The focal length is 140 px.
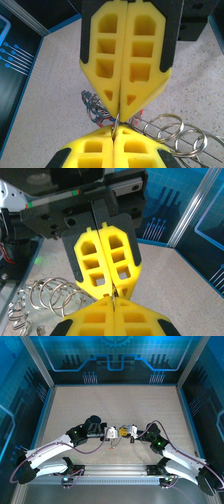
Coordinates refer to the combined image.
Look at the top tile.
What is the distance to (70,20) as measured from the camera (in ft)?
2.27

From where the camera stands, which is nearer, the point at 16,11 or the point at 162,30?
the point at 162,30

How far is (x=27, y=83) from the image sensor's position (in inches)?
25.05

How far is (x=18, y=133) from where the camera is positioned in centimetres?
49.3

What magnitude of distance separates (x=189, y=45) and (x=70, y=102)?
14.46 inches

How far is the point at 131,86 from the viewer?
0.233 feet

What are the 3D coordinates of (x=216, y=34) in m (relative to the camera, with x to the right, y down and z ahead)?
(0.233, -0.111, 0.300)

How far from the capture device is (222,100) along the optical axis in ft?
0.81

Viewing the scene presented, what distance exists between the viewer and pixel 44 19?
72.6 cm

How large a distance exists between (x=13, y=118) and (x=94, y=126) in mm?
428

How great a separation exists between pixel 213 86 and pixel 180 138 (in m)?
0.12

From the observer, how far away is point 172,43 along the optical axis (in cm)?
6.4

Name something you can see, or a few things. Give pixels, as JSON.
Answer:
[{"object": "keyring", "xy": [115, 127]}, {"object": "keys", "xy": [98, 120]}]

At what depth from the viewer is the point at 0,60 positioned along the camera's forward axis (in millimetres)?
579

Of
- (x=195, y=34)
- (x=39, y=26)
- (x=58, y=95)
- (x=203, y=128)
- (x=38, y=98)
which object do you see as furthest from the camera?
(x=39, y=26)

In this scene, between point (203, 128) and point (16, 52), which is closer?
point (203, 128)

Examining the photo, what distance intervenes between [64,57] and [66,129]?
11.70 inches

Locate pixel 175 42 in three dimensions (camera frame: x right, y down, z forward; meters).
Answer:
(0.030, -0.019, 0.064)
